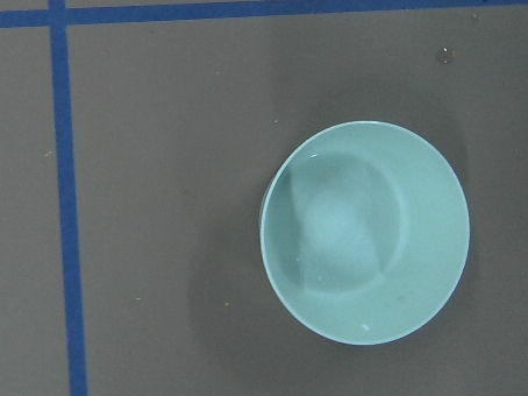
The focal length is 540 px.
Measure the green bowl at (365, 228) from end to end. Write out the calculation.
Actual span ~ 12.5 cm
Opposite edges: (365, 121), (365, 344)
Span in the image = 344 - 121 = 223 px
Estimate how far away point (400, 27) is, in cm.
35.4
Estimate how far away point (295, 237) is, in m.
0.34
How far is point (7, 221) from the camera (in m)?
0.32
